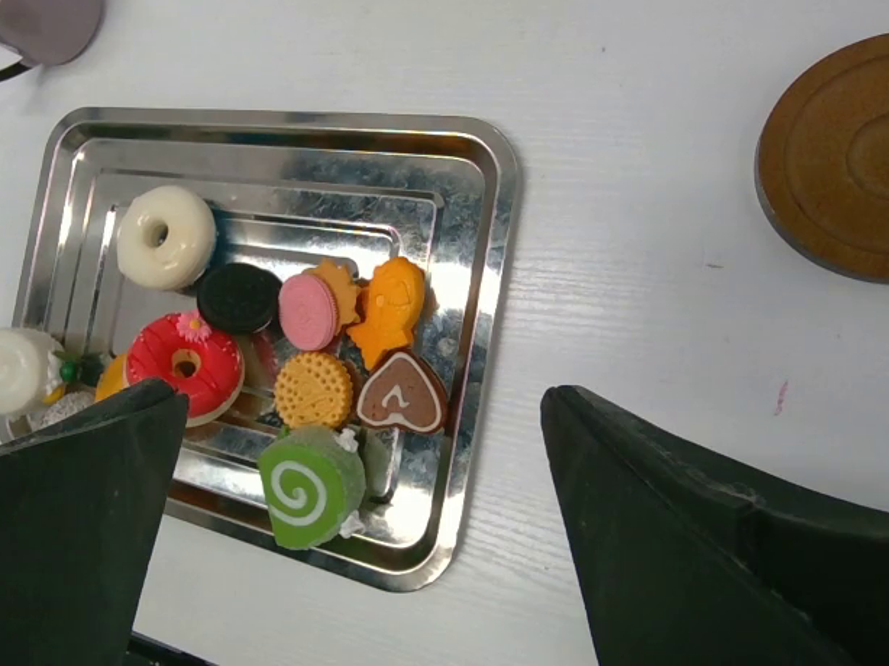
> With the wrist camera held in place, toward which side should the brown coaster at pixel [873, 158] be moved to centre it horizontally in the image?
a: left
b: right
a
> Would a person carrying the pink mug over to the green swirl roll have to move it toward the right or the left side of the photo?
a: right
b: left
a
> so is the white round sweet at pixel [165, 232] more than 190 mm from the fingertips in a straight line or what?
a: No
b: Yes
b
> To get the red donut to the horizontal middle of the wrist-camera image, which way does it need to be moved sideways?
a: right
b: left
a
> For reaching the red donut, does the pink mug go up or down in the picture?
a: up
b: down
b
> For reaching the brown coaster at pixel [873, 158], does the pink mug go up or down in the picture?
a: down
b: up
a
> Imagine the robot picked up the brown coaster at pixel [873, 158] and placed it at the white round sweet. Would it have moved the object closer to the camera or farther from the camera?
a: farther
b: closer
a
